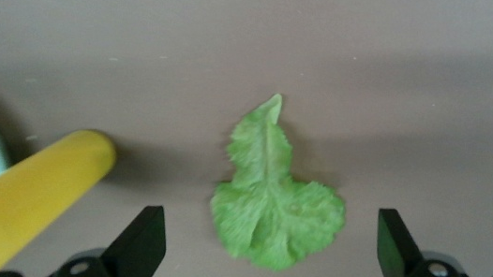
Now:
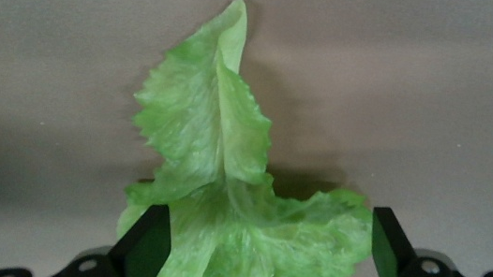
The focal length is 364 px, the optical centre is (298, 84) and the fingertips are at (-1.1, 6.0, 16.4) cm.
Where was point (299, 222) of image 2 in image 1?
[303, 205]
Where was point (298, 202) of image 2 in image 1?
[303, 192]
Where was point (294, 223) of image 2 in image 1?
[300, 205]
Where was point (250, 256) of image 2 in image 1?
[277, 224]
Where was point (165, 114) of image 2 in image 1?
[241, 145]
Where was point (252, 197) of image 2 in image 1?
[280, 187]
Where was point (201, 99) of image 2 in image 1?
[258, 138]
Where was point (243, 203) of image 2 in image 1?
[275, 192]
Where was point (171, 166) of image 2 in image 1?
[241, 171]
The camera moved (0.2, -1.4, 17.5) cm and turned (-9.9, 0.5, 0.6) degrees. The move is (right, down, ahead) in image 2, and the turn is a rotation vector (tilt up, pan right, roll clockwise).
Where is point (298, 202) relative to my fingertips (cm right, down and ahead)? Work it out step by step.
Match in image 1: (303, 192)
Lens distortion: small
With the camera's turn undone = (303, 192) rotated by (9.9, -0.5, -0.6) degrees = (300, 126)
Disparity in y = 126 − 202 = -76 px
Pixels from centre = 126 − 84 = 42 px
Depth = (focal length × move down − pixels from centre × move ahead) / disparity = (364 × (-1.4) − 42 × 17.5) / (-76) = (-509.6 − 735) / (-76) = -1244.6 / (-76) = 16.4 cm
Right of the camera = (x − centre x) × depth / focal length = (298 − 298) × 16.4 / 364 = 0.0 cm
Down from the camera = (y − centre y) × depth / focal length = (202 − 84) × 16.4 / 364 = 5.3 cm
From the fingertips = (right, down, depth) − fingertips = (0.0, 5.3, 16.4) − (-1.1, 6.0, 16.4) = (1.1, -0.7, 0.0) cm
Would the fingertips close on that exact spot? yes
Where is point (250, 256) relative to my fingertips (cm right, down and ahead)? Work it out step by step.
Match in image 1: (277, 224)
Lens distortion: small
With the camera's turn undone = (277, 224) rotated by (9.9, -0.5, -0.6) degrees = (276, 156)
Disparity in y = 156 − 256 = -100 px
Pixels from centre = 156 − 84 = 72 px
Depth = (focal length × move down − pixels from centre × move ahead) / disparity = (364 × (-1.4) − 72 × 17.5) / (-100) = (-509.6 − 1260) / (-100) = -1769.6 / (-100) = 17.7 cm
Right of the camera = (x − centre x) × depth / focal length = (250 − 298) × 17.7 / 364 = -2.3 cm
Down from the camera = (y − centre y) × depth / focal length = (256 − 84) × 17.7 / 364 = 8.4 cm
From the fingertips = (right, down, depth) − fingertips = (-2.3, 8.4, 17.7) − (-1.1, 6.0, 16.4) = (-1.2, 2.4, 1.3) cm
Would the fingertips close on that exact spot? no
